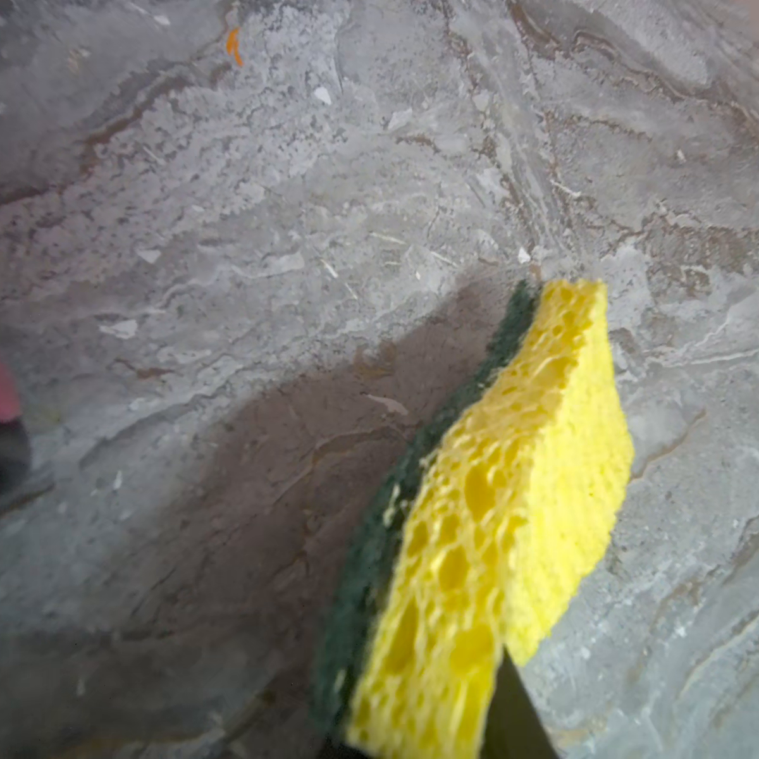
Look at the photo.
**Am I, at my fingertips, closer than 0.9 in to the bright yellow wavy sponge @ (x=503, y=604)?**
no

